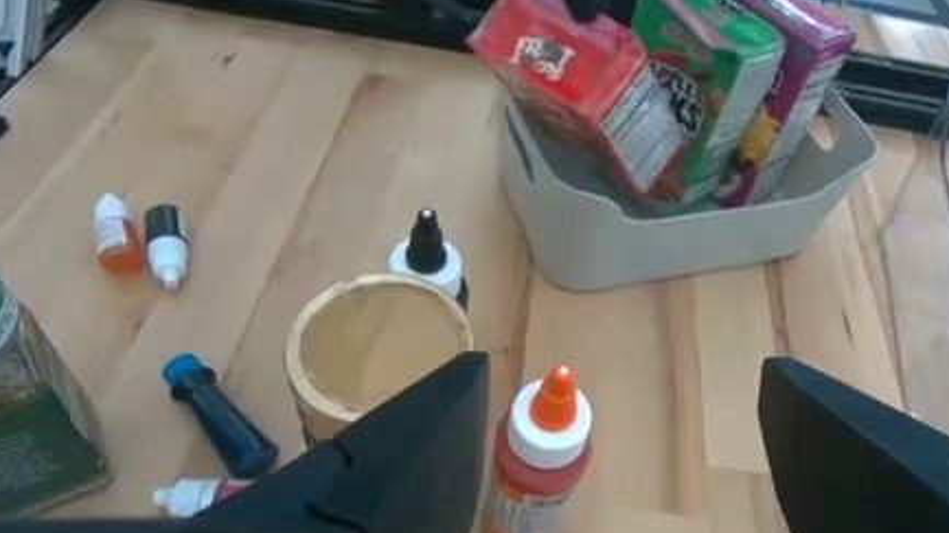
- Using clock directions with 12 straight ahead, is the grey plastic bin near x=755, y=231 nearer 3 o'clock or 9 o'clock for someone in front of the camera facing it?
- 9 o'clock.
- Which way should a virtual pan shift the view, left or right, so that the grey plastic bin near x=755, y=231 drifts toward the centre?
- Right.
